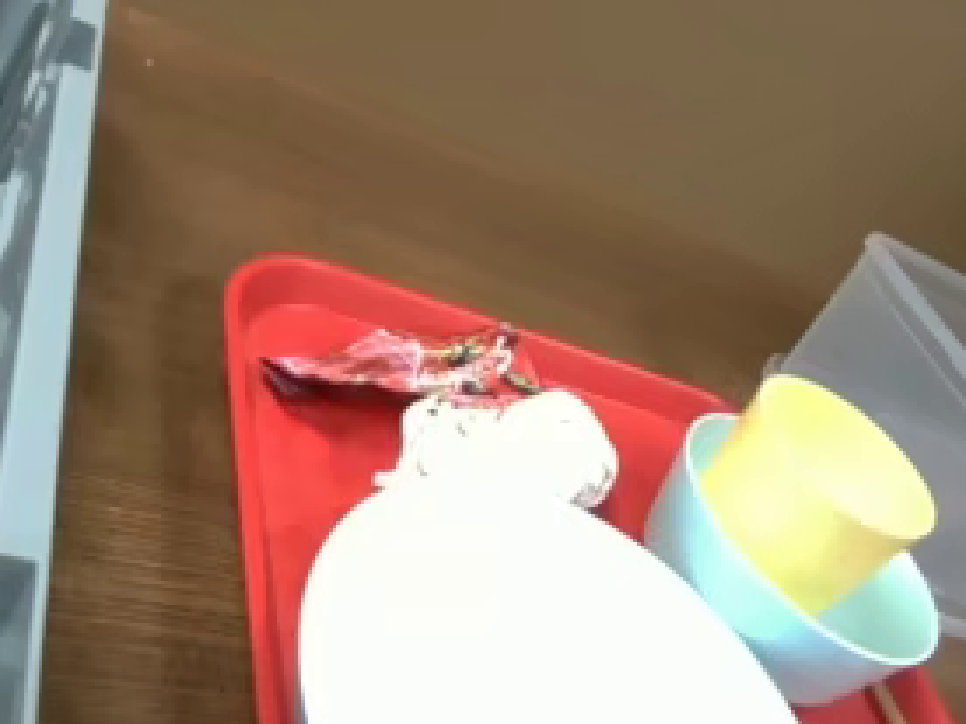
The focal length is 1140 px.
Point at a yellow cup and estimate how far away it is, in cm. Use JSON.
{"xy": [820, 498], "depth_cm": 37.3}
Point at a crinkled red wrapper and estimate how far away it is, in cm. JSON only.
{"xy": [414, 365], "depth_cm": 43.9}
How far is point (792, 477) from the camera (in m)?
0.378
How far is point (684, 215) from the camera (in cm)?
76.3
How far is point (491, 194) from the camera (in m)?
0.645
